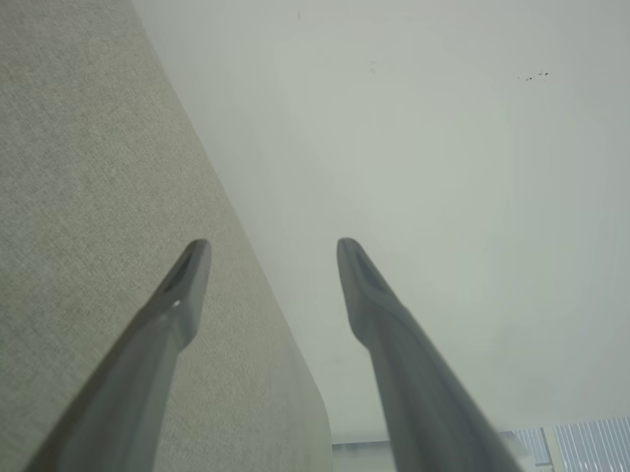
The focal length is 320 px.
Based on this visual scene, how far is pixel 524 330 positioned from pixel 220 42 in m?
1.003

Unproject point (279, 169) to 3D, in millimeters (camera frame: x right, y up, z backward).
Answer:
(-70, 132, -629)

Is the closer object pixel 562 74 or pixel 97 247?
pixel 97 247

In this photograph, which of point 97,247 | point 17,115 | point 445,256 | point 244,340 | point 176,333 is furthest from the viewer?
point 445,256

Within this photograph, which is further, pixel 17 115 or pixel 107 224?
pixel 107 224

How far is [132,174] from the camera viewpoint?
0.234 metres

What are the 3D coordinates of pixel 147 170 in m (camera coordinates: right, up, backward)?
(-0.140, 0.055, -0.254)

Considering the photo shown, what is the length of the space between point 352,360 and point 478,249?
1.558 ft

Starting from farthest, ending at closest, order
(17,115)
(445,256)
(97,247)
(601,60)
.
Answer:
(445,256) → (601,60) → (97,247) → (17,115)

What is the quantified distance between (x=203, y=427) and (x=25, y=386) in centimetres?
14.8

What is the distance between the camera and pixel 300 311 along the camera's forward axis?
854mm

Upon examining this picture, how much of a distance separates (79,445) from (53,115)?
205 mm

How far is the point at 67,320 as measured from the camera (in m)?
0.158

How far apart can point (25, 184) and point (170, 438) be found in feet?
0.606

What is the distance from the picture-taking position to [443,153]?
2.032ft

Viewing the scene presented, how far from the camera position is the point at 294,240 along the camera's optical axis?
28.57 inches

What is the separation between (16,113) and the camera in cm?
15.1

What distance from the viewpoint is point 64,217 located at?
16.9 centimetres

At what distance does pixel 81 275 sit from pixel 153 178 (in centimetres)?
11.5

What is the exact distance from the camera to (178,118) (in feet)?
1.129

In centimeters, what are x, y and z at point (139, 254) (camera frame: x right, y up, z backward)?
(-12.6, -1.4, -22.1)

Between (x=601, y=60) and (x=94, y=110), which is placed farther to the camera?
(x=601, y=60)

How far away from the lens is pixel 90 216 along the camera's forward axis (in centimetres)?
18.7
